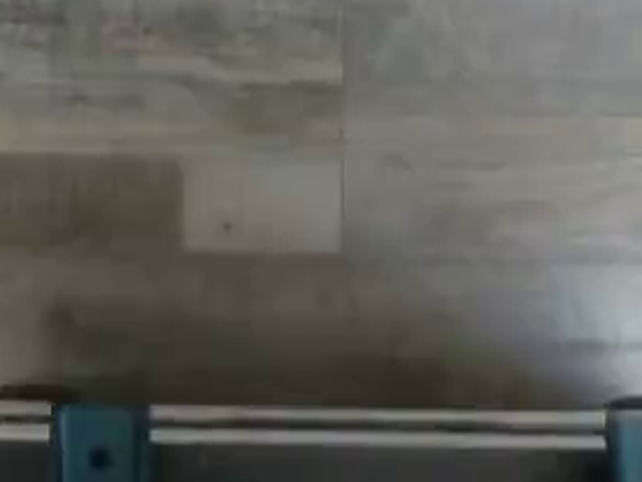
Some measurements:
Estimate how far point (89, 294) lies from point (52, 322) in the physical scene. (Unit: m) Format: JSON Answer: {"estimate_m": 0.032}
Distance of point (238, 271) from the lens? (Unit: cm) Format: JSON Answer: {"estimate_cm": 94.3}
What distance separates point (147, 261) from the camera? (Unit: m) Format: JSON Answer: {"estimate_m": 0.941}
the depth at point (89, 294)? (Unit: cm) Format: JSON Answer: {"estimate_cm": 94.1}
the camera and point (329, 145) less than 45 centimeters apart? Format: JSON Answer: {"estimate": false}
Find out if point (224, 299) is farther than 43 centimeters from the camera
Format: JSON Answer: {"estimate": true}
